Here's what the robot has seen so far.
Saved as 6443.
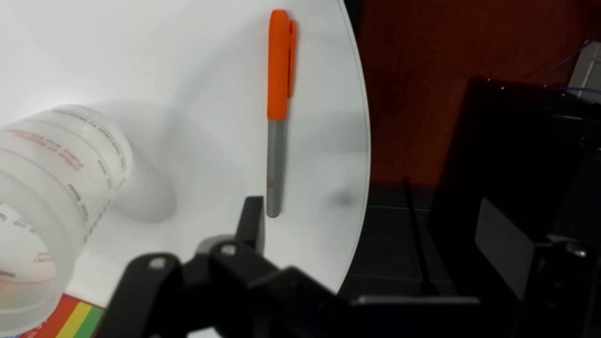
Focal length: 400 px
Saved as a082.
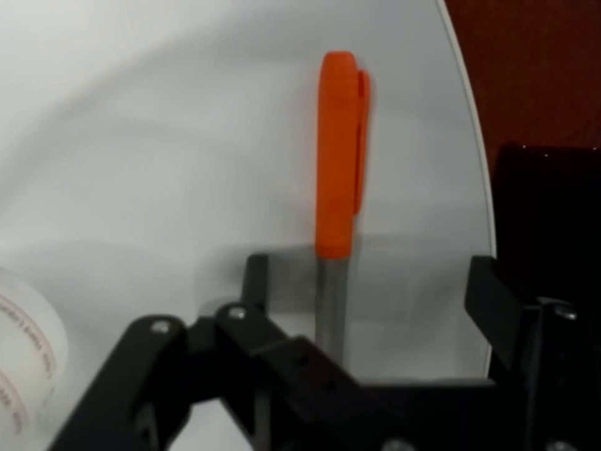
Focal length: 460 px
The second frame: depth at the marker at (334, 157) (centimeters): 15
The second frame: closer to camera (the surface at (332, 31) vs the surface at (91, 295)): surface at (332, 31)
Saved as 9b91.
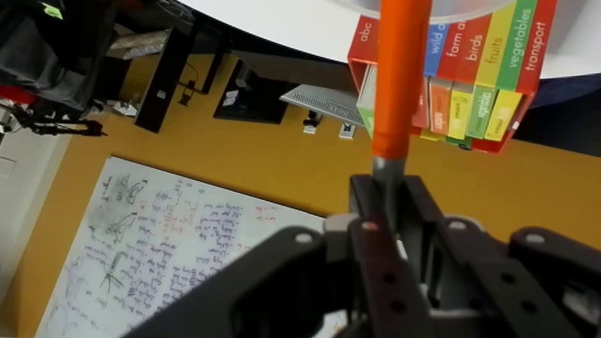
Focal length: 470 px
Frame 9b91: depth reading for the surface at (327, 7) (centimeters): 43
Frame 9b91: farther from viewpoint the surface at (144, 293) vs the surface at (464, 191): surface at (144, 293)
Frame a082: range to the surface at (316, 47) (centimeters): 14
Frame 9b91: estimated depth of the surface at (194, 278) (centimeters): 258
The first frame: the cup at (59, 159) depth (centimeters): 19
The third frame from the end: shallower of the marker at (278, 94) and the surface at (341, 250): marker at (278, 94)
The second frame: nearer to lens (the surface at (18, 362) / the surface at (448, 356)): surface at (18, 362)
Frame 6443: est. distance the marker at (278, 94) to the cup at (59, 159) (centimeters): 12
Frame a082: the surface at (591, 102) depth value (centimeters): 94
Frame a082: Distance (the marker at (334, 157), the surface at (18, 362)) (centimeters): 11
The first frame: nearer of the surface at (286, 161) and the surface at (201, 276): surface at (201, 276)
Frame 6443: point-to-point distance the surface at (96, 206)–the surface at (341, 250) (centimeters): 18
